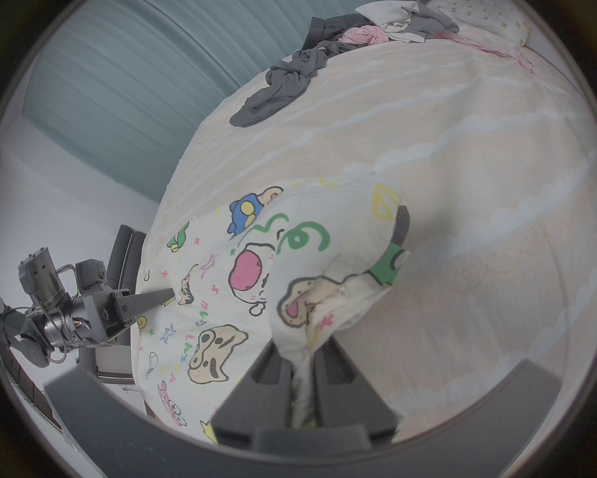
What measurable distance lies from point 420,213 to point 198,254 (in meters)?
0.184

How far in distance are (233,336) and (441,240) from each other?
0.461ft

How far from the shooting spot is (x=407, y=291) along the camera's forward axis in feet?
0.240

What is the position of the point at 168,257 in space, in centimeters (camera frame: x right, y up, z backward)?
(-15.7, -2.1, -16.2)

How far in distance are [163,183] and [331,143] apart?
212.1 centimetres

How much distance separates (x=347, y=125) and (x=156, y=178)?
2.123 meters

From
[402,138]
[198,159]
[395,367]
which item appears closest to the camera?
[395,367]

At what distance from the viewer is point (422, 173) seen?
0.288 feet

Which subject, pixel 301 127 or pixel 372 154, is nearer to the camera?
pixel 372 154

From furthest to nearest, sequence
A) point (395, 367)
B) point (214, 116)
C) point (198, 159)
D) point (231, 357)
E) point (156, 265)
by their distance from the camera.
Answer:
point (214, 116) → point (198, 159) → point (156, 265) → point (231, 357) → point (395, 367)

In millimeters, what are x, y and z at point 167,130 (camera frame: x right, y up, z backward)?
(-1174, 977, -1021)

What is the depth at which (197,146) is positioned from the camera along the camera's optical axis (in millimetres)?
509

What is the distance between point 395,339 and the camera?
2.64 inches

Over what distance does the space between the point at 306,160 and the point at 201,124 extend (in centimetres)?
117.5

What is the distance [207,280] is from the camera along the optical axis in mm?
119

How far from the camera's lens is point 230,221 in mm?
137

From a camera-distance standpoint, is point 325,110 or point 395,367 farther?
point 325,110

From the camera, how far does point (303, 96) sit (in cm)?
22.0

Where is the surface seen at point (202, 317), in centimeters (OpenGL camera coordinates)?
(-8.3, -6.8, -12.0)

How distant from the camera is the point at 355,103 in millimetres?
149

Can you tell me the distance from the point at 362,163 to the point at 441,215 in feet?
0.231

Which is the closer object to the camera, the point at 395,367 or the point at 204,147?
the point at 395,367

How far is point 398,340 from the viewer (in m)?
0.066
